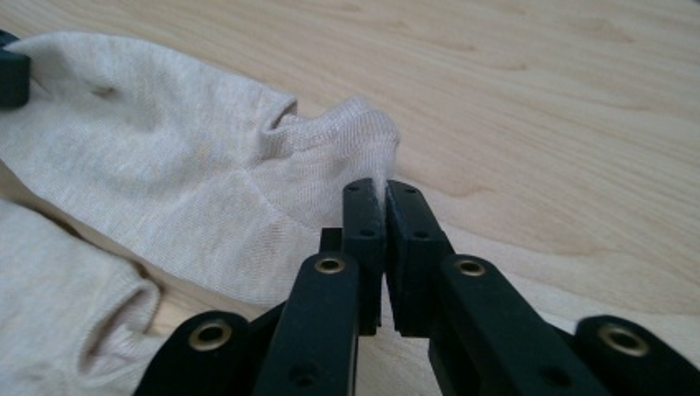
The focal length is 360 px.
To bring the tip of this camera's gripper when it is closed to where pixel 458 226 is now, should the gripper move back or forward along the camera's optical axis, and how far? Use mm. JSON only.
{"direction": "forward", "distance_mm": 37}

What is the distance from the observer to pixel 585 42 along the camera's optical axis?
0.223 meters

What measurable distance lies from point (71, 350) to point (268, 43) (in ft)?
0.617

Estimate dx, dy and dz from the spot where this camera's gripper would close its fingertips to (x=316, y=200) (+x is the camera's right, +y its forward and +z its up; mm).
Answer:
(-20, 10, 6)

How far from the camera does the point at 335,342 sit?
0.053 m

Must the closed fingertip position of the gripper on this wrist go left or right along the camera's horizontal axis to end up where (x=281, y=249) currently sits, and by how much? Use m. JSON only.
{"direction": "left", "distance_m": 0.031}

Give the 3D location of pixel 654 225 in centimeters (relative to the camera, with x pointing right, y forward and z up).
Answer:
(12.7, 14.8, -1.2)

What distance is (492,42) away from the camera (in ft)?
0.733

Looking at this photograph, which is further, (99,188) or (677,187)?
(677,187)

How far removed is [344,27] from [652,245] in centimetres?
20.4

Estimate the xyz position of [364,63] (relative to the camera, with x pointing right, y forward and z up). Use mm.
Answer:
(9, 213, 80)

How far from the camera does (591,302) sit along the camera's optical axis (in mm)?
131

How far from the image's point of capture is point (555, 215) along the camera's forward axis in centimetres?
15.2

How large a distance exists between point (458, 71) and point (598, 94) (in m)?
0.076

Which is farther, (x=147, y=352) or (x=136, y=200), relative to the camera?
(x=136, y=200)

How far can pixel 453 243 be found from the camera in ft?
0.475

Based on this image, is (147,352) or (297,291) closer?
(297,291)

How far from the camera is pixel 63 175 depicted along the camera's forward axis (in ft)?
0.463

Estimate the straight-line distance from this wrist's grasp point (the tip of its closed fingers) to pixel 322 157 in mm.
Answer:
33

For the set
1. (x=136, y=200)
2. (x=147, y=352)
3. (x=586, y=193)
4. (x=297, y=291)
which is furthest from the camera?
(x=586, y=193)

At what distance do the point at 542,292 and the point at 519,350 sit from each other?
0.095 metres

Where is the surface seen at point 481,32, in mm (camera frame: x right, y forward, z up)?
(85, 230, 107)

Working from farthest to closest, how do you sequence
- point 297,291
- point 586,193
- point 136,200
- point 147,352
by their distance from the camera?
point 586,193
point 136,200
point 147,352
point 297,291

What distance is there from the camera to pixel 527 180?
16.2 centimetres

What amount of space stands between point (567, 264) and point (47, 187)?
0.207 m

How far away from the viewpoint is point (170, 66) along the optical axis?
5.36 inches

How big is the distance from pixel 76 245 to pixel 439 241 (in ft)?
0.481
